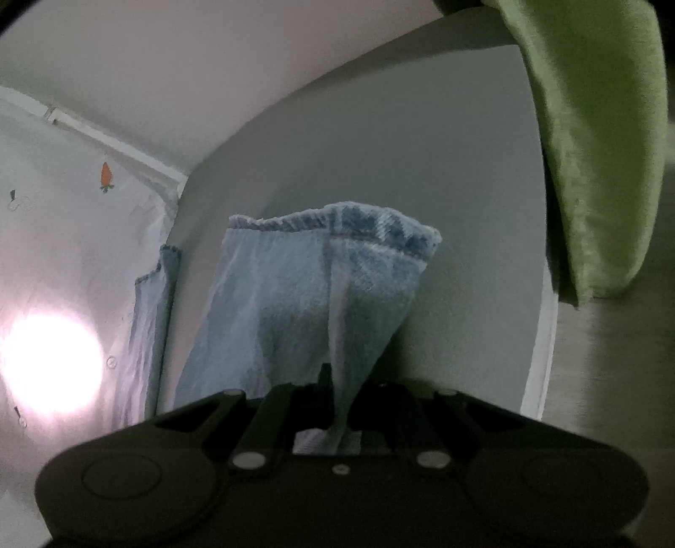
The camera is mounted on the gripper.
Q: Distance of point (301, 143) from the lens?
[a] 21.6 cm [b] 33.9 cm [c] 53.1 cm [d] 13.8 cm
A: b
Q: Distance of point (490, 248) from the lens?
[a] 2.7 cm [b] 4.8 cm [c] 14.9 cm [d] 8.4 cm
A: c
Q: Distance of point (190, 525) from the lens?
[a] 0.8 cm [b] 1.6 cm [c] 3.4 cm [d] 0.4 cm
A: c
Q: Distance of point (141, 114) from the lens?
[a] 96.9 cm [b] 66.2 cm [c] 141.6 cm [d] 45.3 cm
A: d
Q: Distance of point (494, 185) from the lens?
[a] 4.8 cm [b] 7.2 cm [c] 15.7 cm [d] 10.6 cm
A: c
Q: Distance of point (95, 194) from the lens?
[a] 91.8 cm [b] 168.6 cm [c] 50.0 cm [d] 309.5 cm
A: c
